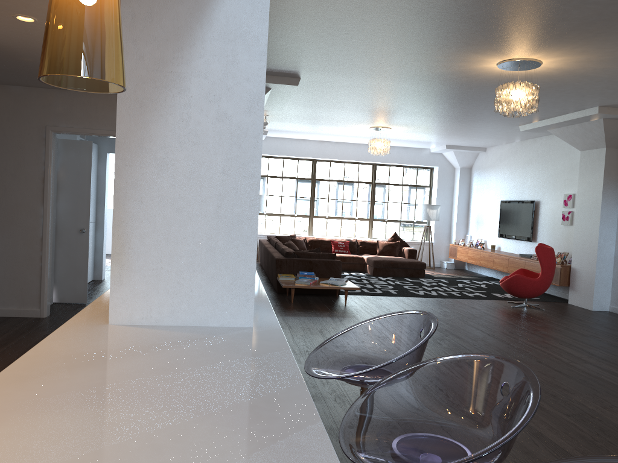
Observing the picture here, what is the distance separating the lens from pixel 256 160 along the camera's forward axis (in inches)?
89.9

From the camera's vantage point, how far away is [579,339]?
249 inches

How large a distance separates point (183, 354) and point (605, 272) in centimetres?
825

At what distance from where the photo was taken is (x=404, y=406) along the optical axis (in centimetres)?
158

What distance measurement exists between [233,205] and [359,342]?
2.56 feet

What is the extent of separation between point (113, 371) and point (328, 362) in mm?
807

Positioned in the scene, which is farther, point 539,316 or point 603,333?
point 539,316

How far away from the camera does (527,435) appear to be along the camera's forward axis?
3447 millimetres

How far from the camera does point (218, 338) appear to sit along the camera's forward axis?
210cm

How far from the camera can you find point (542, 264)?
8.04 meters

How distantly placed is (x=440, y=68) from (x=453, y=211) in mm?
8142

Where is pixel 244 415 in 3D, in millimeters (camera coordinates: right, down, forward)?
(-163, 469, 1360)

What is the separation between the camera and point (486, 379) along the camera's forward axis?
4.94ft

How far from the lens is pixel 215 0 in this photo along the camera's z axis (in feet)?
7.29

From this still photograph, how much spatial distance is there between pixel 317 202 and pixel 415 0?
9.55 meters

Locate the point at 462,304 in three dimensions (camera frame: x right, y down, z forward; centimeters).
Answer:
(238, 113, 831)

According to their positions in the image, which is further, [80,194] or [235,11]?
[80,194]

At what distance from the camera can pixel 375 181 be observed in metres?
13.7

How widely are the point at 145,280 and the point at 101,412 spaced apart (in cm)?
96

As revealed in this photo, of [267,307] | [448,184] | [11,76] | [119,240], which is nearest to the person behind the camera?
[119,240]

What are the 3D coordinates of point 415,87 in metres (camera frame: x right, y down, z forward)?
(1.37, -1.86, 6.87)

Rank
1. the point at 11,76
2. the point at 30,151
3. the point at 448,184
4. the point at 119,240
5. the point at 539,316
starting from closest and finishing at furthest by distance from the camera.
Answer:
1. the point at 119,240
2. the point at 11,76
3. the point at 30,151
4. the point at 539,316
5. the point at 448,184

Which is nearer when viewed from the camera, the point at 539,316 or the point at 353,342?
the point at 353,342
